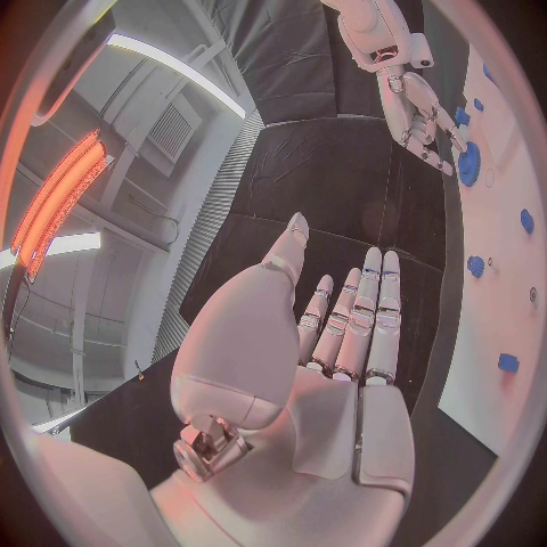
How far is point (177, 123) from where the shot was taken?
1.33 meters

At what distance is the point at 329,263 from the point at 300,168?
1.867 ft

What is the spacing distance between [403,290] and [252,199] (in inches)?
39.14

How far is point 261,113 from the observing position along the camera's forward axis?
1089mm

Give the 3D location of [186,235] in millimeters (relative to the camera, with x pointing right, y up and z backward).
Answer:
(-940, 345, -1444)

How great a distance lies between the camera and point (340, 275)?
0.68 metres

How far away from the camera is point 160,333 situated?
1.29 m

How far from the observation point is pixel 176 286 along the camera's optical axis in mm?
1306

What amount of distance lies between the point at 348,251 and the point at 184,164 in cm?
200.3

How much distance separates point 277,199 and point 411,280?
822 millimetres

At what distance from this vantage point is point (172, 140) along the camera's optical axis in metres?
1.38

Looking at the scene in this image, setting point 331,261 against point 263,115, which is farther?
point 263,115

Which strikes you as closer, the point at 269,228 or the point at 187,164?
the point at 269,228

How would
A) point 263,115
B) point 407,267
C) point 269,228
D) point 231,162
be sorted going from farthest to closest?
point 231,162 > point 263,115 > point 269,228 > point 407,267

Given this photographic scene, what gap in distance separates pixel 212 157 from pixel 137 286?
153.2 cm

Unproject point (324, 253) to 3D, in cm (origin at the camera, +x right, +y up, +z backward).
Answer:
(23.9, 8.9, -73.3)

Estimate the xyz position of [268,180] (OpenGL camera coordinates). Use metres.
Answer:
(-0.050, 0.535, -0.999)

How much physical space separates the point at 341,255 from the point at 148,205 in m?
2.06

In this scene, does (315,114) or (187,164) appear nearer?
(315,114)

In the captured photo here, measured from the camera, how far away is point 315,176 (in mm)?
854

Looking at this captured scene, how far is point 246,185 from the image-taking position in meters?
1.09

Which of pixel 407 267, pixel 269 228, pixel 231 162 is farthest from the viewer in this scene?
pixel 231 162

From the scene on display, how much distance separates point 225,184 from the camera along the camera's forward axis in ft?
4.26
